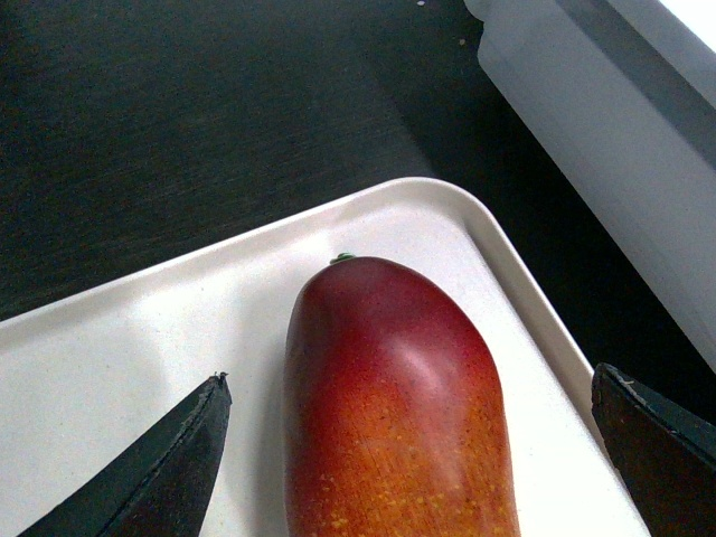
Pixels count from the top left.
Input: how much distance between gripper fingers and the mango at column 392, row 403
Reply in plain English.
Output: Distance from the claw tips to the mango at column 392, row 403 is estimated at 0.9 centimeters.
